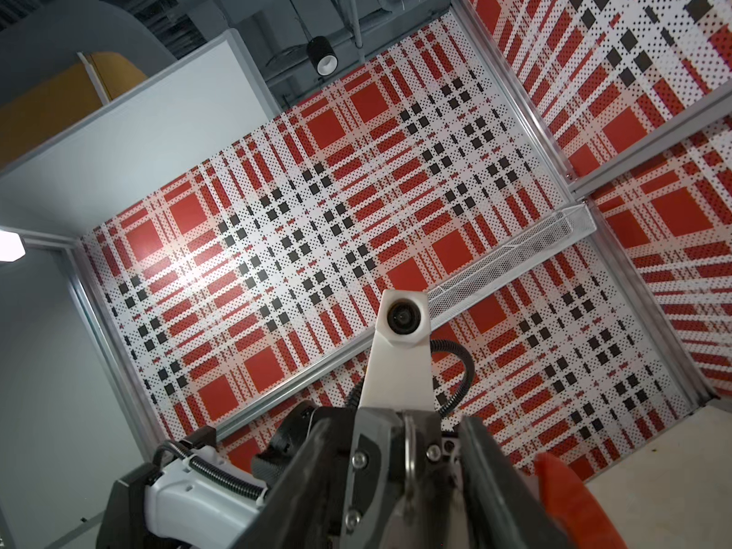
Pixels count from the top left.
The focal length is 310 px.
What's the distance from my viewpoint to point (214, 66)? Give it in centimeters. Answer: 80.1 cm
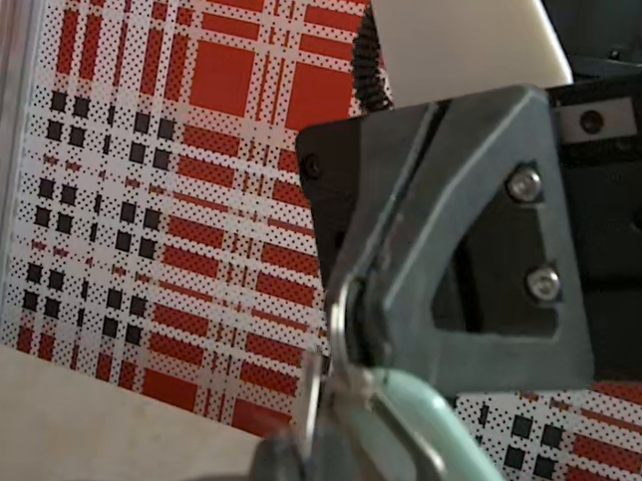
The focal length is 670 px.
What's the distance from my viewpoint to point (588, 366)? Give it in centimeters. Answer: 16.6 cm
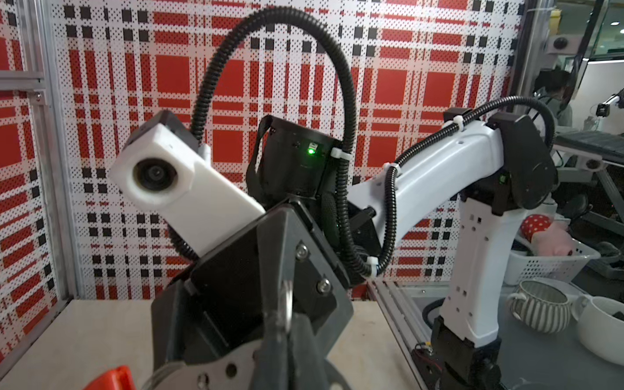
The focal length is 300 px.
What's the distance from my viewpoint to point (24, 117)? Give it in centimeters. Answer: 51.7 cm
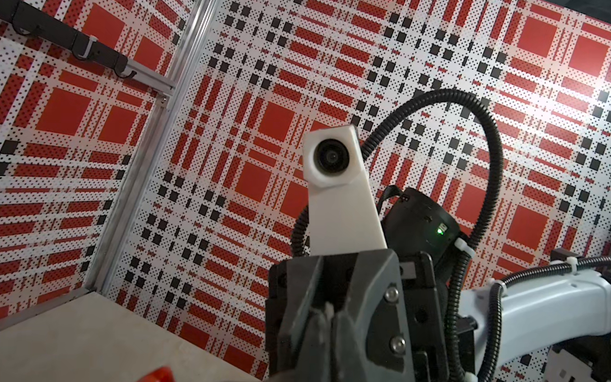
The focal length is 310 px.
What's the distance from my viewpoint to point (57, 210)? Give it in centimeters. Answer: 62.7 cm
